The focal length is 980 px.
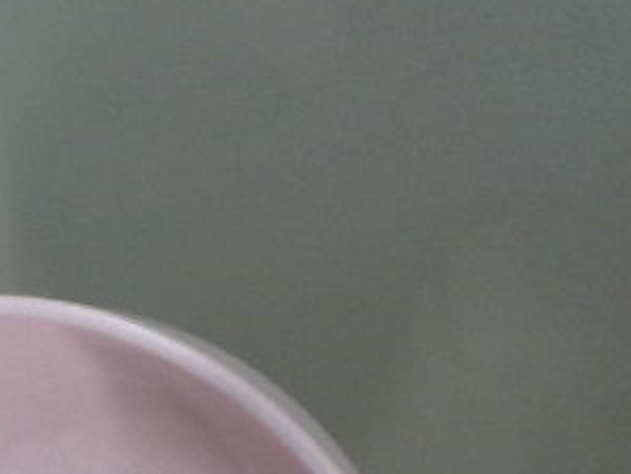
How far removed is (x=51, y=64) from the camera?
341 millimetres

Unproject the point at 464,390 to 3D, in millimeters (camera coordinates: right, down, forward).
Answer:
(43, 44, 285)

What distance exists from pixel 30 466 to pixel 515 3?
0.180 meters

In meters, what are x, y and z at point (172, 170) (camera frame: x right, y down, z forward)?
(-0.047, -0.022, 0.323)

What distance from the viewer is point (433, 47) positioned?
28.9 cm

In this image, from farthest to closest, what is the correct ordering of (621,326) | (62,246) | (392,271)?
(62,246), (392,271), (621,326)

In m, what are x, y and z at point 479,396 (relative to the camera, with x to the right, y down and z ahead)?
(0.047, 0.046, 0.283)

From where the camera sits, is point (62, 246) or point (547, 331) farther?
point (62, 246)

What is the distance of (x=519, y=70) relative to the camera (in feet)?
0.915

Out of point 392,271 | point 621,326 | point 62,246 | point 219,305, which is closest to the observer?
point 621,326

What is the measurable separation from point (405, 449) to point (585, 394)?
5.6cm

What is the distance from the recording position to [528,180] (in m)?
0.278

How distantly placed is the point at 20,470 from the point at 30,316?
0.034 m

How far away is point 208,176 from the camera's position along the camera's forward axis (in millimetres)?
318

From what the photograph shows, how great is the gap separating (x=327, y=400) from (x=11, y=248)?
0.128 metres

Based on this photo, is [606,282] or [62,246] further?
[62,246]

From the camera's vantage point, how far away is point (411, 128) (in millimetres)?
292

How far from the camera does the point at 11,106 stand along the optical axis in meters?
0.348

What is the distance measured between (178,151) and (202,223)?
0.025 m

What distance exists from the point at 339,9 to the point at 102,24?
0.087m

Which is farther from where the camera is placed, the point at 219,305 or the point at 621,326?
the point at 219,305

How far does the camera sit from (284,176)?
307 mm

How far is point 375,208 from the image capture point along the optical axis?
29.6 cm
